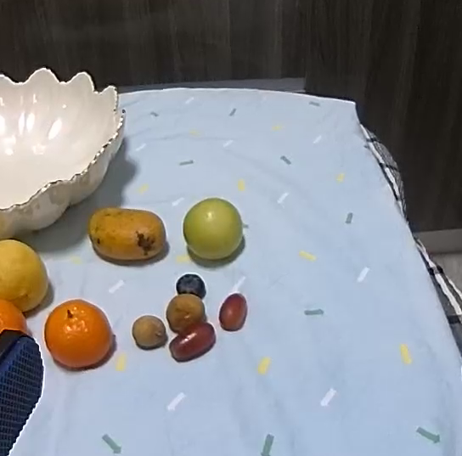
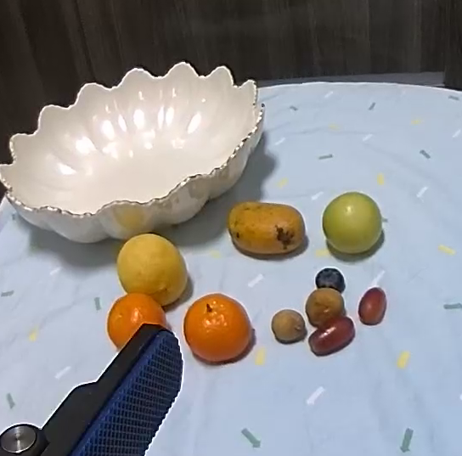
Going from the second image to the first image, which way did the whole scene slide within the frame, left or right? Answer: left
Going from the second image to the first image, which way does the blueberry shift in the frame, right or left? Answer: left
